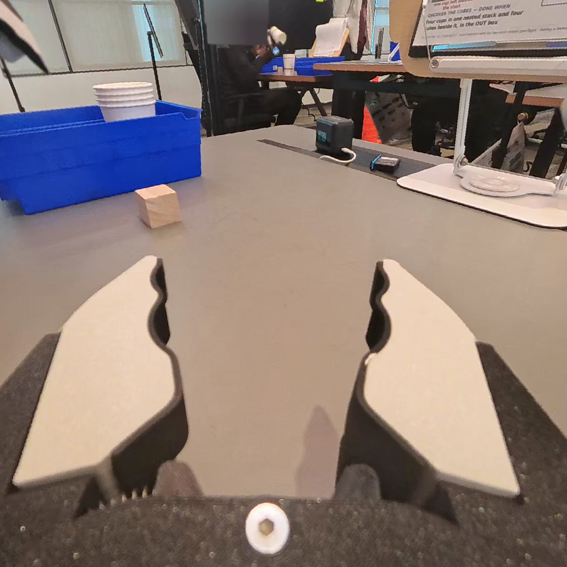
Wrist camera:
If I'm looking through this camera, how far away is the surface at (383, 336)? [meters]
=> ~0.093 m
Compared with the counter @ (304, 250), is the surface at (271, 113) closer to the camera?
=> Nope
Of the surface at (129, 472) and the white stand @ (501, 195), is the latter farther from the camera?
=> Yep
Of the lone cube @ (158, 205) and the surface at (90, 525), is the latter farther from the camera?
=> Nope
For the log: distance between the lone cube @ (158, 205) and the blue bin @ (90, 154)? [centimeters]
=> ~15.2 cm
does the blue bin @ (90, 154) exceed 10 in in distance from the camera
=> Yep
